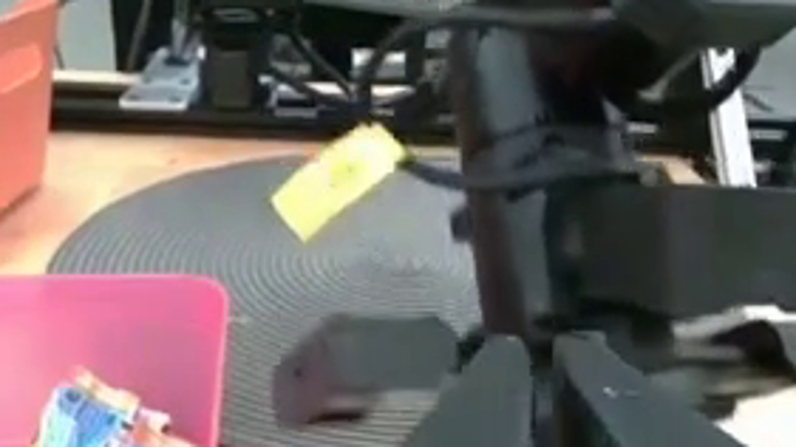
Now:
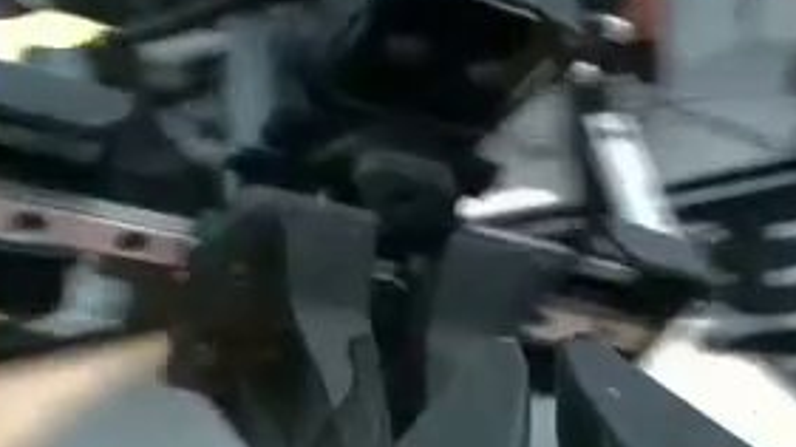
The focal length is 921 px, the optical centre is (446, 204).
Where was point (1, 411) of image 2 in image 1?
[74, 163]
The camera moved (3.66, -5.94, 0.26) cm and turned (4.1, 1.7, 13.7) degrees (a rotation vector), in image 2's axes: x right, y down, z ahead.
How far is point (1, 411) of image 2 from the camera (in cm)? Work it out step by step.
Same point in image 1: (74, 163)
Lens distortion: small
With the camera's turn undone = (74, 163) rotated by (-4.1, -1.7, -13.7) degrees = (50, 322)
Parallax in y = 322 − 411 = -89 px
Pixels from centre = 322 − 204 = 118 px
Depth = (focal length × move down − pixels from centre × move ahead) / parallax = (921 × (-5.94) − 118 × 0.26) / (-89) = (-5470.74 − 30.68) / (-89) = -5501.42 / (-89) = 61.8 cm
